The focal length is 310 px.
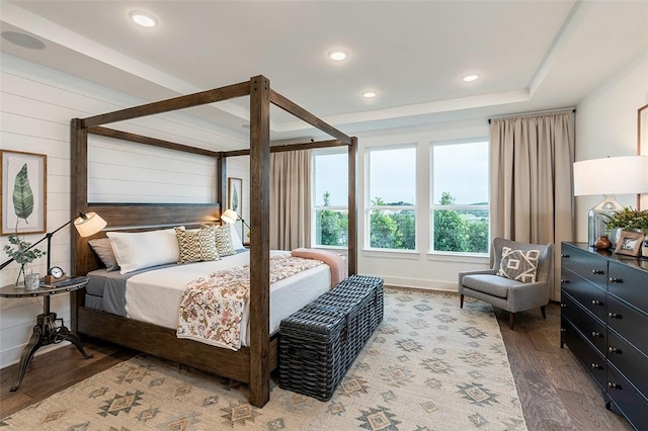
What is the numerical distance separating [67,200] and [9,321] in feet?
3.58

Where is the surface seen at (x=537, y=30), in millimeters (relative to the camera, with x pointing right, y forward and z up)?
(1699, 2473, 1473)

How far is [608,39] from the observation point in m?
2.32

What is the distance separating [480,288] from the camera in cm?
362

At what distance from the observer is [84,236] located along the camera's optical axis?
2.65 meters

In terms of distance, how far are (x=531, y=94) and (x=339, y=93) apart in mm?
2219

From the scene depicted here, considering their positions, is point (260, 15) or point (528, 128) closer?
point (260, 15)

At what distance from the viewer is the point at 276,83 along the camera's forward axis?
358 cm

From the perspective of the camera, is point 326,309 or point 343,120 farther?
point 343,120

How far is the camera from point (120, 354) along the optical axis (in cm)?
276

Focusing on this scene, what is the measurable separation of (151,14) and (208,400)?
109 inches

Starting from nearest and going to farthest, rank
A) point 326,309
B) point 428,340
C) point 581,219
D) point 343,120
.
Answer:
point 326,309 → point 428,340 → point 581,219 → point 343,120

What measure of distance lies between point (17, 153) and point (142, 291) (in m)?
1.53

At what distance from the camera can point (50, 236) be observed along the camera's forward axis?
2553 millimetres

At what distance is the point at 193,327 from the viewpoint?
2.23 meters

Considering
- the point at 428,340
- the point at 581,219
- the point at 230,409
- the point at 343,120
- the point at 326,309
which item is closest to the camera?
the point at 230,409

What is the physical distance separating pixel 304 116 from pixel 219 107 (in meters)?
1.96

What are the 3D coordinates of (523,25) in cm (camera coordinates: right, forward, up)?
(155, 241, 148)

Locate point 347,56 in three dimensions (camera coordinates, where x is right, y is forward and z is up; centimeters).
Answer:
(22, 291, 150)

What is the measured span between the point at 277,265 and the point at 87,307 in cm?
178

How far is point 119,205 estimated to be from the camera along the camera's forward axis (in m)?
3.31

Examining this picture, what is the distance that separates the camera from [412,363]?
257cm

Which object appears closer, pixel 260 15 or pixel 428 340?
pixel 260 15
